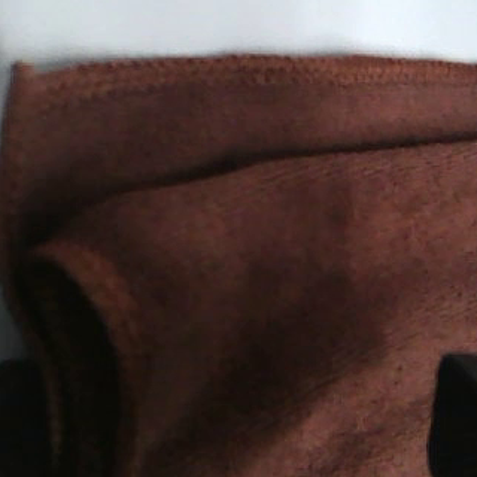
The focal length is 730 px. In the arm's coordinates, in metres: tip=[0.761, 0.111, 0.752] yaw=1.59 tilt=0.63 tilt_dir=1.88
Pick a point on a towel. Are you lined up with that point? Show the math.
Towel: at (358, 236)
Where the gripper would land if it went straight down: (197, 388)
Offset right in the image ≈ 0.044 m
Offset up in the image ≈ 0.020 m
Image right, in the arm's axes = (cos(yaw), sin(yaw)) = (cos(1.59), sin(1.59)) = (-0.019, 1.000)
Image up, in the arm's axes = (-sin(yaw), cos(yaw)) = (-1.000, -0.019)
Move = offset right × image right + offset up × image up = 0.044 × (-0.019, 1.000) + 0.020 × (-1.000, -0.019) = (-0.021, 0.044) m
Target = tip + move = (0.761, 0.111) + (-0.021, 0.044) = (0.740, 0.155) m
Distance to move = √((-0.021)² + 0.044²) = 0.049 m
Lined up (within 0.02 m)? 0.049 ≥ 0.02, so no
